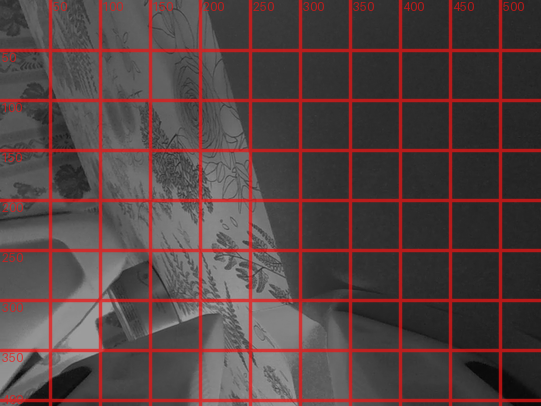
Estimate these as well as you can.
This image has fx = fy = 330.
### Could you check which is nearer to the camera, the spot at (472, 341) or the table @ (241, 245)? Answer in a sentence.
The closer one is the spot at (472, 341).

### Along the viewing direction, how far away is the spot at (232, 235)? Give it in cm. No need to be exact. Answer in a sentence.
I'd estimate 14 cm.

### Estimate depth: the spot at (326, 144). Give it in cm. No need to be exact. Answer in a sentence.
It's 8 cm away.

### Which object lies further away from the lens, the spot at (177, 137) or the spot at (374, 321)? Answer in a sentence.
It would be the spot at (177, 137).

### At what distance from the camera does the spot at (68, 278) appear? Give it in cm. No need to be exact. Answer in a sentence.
I'd say 9 cm.

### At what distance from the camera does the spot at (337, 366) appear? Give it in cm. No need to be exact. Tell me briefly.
Close to 8 cm.

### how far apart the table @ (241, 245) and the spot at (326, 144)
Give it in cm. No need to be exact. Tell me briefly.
Straight line: 7 cm.

